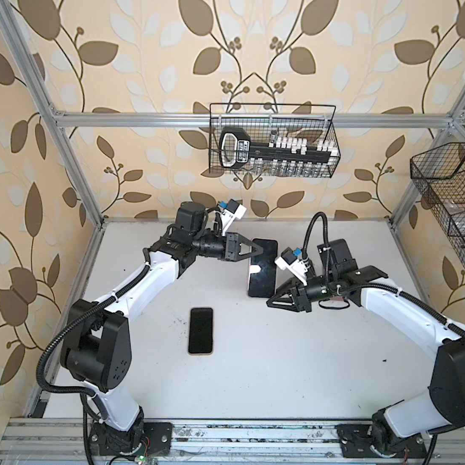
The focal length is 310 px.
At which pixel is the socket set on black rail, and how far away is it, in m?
(297, 156), 0.852 m
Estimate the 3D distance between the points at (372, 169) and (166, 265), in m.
0.84
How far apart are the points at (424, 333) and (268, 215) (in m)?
0.82
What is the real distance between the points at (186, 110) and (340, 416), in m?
0.94
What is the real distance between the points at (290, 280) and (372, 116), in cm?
56.4
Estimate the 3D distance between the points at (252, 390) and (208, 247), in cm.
41.2
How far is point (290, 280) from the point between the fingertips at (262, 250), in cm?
10.1
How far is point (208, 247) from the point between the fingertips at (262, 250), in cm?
13.7
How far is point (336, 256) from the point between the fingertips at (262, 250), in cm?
17.1
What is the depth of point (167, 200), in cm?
119.1
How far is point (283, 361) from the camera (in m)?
0.89
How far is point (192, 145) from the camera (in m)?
1.01
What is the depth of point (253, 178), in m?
1.12
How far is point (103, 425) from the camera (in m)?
0.65
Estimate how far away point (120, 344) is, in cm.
47.3
